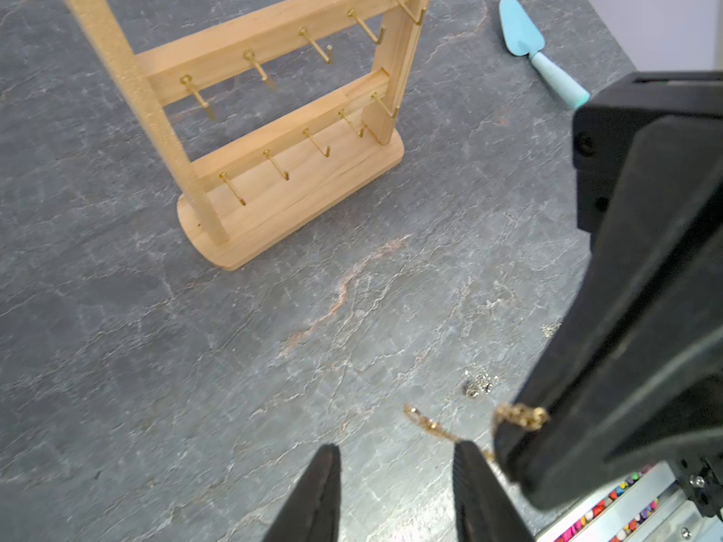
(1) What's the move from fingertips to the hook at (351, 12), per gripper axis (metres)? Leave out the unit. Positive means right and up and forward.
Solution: -0.027, +0.128, +0.224
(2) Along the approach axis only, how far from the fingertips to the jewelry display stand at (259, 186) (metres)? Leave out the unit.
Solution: 0.293
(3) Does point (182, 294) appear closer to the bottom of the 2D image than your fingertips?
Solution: no
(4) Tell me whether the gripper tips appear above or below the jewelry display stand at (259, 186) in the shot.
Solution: below
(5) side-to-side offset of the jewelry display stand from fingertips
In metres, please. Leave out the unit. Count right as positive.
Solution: -0.136
